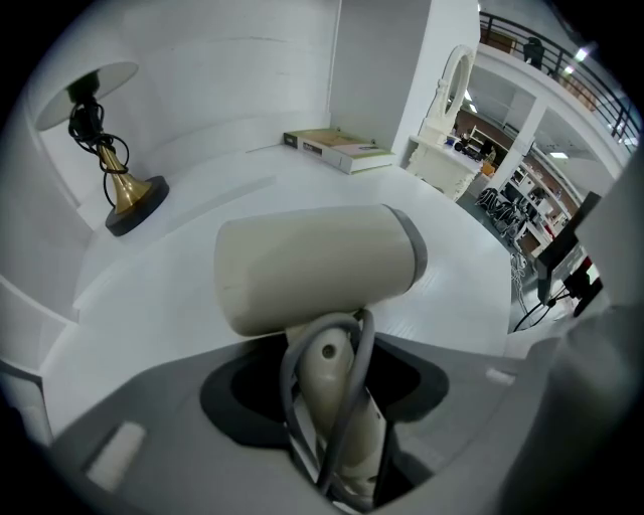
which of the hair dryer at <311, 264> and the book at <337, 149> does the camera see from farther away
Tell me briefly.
The book is farther.
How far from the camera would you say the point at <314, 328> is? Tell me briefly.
It's roughly 69 millimetres from the lens.
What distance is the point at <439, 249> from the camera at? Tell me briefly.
172 millimetres or so.
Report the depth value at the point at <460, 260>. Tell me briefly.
It's 167 millimetres away.
